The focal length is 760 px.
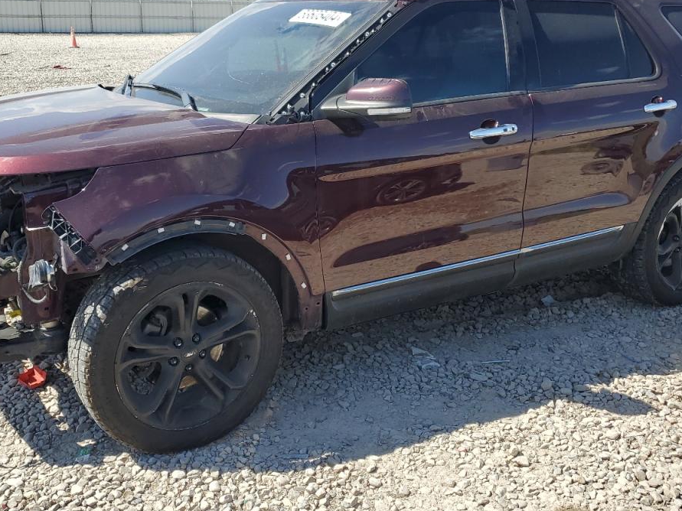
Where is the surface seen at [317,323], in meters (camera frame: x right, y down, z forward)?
(-0.11, 0.32, 3.66)

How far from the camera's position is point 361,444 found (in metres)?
3.50

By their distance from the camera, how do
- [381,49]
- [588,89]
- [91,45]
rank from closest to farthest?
[381,49], [588,89], [91,45]

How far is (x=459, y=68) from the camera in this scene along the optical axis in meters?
3.85

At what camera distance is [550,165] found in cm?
412

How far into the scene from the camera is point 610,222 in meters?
4.50

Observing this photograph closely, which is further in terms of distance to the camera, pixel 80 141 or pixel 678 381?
pixel 678 381

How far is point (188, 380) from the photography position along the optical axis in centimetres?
343

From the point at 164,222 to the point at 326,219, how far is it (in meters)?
0.76

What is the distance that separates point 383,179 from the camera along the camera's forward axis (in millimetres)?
3559

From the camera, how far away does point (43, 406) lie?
12.0 feet

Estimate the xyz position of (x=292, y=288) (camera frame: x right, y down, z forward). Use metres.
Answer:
(-0.23, 0.16, 3.60)

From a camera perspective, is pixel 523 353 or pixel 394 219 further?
pixel 523 353

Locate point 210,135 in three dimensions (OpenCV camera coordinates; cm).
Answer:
(-55, -50, 318)

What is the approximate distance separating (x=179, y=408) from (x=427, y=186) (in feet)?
5.07

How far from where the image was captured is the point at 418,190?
3677 millimetres

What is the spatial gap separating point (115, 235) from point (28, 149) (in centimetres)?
48

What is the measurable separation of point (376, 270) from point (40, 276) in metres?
1.54

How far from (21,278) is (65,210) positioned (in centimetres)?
33

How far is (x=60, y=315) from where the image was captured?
3150mm

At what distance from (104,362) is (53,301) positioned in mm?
323

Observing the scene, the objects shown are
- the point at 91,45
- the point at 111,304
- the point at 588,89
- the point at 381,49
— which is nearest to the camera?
the point at 111,304
